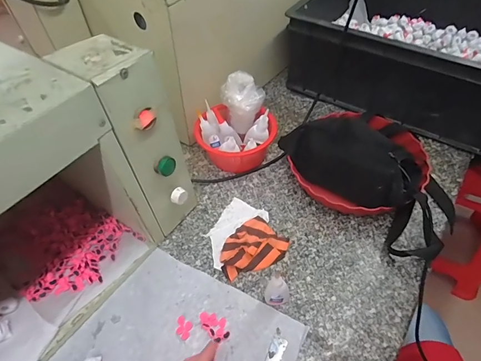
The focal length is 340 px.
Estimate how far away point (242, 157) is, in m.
0.602
